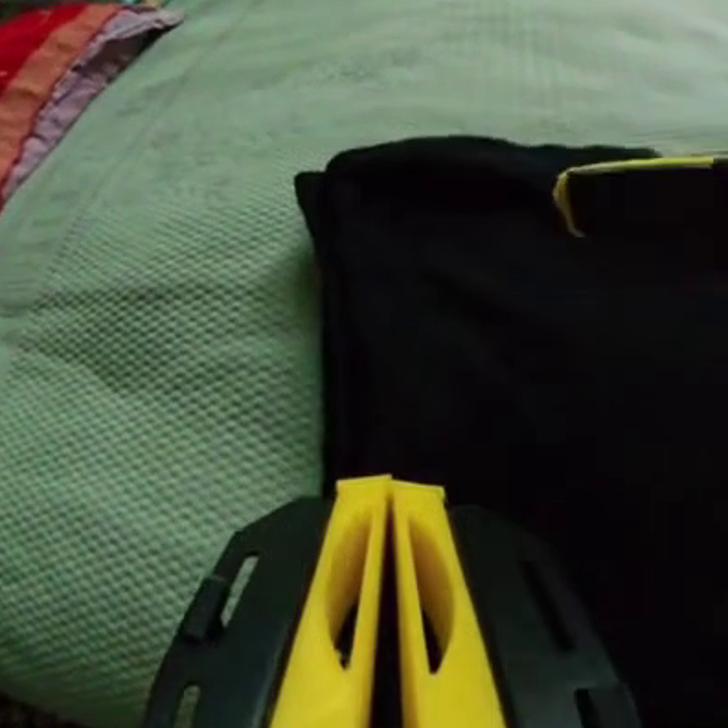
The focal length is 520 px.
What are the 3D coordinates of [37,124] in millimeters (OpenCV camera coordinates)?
(-429, -350, 600)

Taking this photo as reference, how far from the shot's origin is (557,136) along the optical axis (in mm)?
431

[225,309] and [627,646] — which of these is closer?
[627,646]

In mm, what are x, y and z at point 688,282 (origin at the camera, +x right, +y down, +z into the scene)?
(219, -68, 318)

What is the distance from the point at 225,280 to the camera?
0.387 meters

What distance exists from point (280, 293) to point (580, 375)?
0.211m

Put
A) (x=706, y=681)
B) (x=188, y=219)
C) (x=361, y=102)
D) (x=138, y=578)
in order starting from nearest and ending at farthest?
(x=706, y=681), (x=138, y=578), (x=188, y=219), (x=361, y=102)

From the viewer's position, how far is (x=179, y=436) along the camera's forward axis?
33.7cm

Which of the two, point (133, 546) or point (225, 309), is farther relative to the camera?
point (225, 309)

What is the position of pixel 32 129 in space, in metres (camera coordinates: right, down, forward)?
(-0.434, -0.341, 0.595)

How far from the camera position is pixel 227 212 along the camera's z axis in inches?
16.69

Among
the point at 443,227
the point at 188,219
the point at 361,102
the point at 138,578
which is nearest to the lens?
the point at 138,578

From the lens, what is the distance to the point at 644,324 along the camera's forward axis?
0.994 ft

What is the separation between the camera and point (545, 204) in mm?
357

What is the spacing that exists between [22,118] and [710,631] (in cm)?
88.4

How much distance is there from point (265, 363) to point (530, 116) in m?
0.333

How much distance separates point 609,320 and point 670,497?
116 millimetres

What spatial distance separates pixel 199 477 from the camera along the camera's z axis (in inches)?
12.48

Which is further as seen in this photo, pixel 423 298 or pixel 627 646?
pixel 423 298

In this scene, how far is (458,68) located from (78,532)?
0.554m

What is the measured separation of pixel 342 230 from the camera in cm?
35.2

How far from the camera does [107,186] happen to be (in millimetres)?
503

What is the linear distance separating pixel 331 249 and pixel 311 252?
0.049 meters
